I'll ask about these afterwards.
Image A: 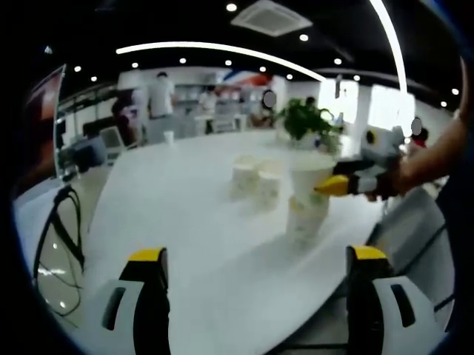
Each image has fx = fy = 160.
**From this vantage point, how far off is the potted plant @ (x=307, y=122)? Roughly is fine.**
82cm

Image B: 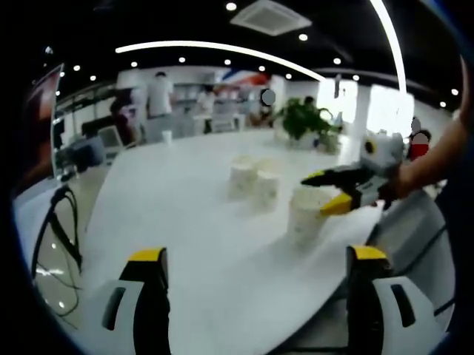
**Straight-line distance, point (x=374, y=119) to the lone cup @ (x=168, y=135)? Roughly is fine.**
569cm

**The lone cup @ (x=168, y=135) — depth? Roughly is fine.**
87cm

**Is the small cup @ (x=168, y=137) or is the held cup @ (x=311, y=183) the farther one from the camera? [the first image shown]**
The small cup

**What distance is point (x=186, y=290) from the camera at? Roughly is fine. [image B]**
18cm

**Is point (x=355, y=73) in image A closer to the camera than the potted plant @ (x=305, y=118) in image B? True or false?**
False

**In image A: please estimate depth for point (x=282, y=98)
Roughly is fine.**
627cm

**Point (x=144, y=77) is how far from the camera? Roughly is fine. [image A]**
316cm

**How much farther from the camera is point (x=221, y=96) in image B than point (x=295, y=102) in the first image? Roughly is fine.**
405cm

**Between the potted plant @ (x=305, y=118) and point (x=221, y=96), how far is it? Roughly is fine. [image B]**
508cm

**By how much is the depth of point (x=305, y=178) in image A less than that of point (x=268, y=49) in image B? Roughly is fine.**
341cm

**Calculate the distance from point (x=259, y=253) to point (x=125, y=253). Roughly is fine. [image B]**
26cm

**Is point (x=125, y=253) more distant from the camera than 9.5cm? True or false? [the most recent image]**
True

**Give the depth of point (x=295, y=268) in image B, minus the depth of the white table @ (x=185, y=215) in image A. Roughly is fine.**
-11cm

